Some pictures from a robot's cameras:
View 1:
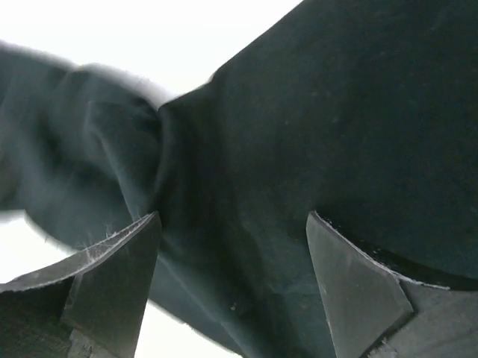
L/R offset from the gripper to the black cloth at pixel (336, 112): Right: 1.8 in.
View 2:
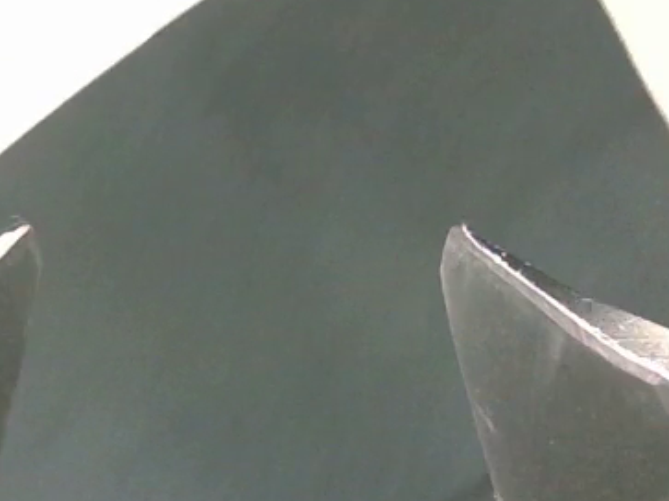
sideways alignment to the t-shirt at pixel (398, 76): Right: 1.8 in.
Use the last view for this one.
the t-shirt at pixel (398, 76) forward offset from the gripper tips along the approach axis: 2.7 in.
